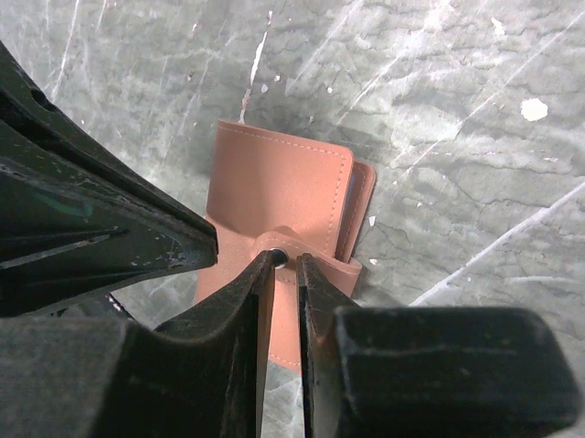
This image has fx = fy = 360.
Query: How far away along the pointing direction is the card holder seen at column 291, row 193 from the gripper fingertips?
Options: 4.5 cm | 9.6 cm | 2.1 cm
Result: 2.1 cm
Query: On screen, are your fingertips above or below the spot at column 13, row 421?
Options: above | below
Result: above
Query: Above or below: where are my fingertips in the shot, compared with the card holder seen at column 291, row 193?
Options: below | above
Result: below
